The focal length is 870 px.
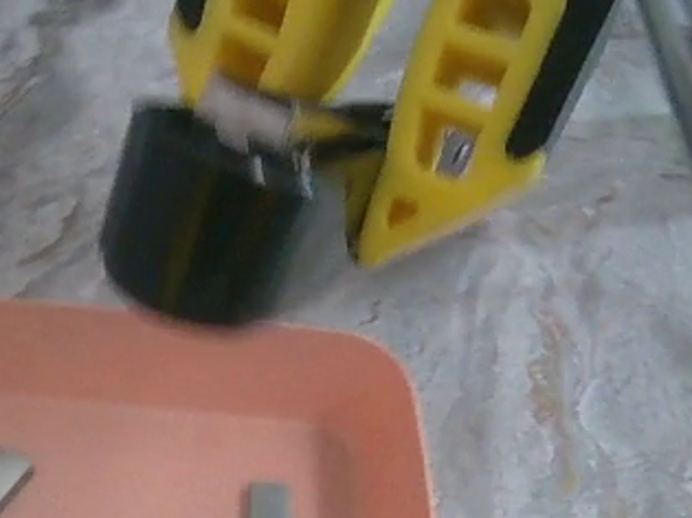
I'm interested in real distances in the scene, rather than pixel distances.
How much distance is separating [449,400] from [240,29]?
0.638 ft

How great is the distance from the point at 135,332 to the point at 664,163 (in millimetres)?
276

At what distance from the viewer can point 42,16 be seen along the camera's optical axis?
41.0cm

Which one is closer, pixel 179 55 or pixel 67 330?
pixel 179 55

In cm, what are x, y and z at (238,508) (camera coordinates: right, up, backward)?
(-3.4, -7.8, -26.7)

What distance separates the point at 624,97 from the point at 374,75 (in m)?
0.129

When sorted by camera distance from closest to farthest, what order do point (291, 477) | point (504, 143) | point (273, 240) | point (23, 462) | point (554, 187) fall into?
point (273, 240) < point (504, 143) < point (23, 462) < point (291, 477) < point (554, 187)

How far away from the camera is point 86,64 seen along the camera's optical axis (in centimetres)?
39.2

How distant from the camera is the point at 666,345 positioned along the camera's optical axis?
0.351m

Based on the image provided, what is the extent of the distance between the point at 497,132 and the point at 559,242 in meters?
0.244

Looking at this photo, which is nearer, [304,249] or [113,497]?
[304,249]

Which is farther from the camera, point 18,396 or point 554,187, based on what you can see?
point 554,187

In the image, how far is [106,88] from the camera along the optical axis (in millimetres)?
384

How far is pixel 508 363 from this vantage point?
32.9 cm

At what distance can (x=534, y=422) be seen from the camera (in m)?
0.314

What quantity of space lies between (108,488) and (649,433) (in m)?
0.190

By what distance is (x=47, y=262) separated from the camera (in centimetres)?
31.5

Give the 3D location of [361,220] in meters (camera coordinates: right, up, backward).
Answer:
(0.002, 0.007, -0.156)

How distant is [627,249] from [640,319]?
0.038m

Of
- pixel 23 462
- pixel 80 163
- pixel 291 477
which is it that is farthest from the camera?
pixel 80 163

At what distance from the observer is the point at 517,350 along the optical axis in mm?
334

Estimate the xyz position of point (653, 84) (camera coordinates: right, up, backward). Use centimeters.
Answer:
(15.6, 9.0, -46.7)

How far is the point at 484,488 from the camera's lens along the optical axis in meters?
0.293
